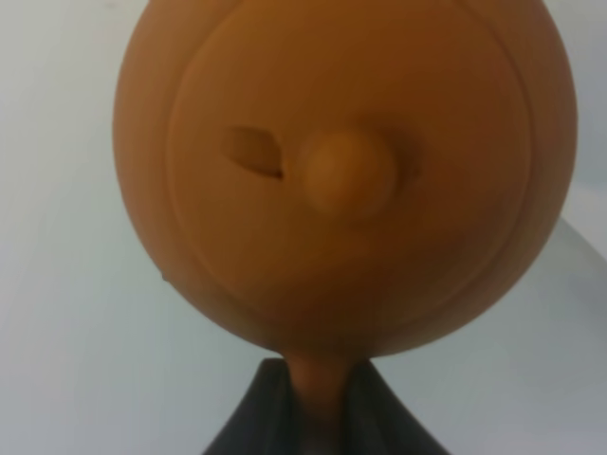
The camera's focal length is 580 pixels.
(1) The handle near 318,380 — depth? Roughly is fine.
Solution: ~10 cm
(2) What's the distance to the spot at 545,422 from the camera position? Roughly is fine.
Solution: ~28 cm
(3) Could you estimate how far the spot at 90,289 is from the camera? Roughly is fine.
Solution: ~26 cm
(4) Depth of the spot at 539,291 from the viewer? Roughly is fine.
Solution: ~27 cm
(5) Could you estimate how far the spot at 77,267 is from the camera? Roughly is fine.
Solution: ~25 cm
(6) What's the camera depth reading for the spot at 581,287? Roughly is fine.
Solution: ~27 cm
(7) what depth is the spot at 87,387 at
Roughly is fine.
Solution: ~27 cm
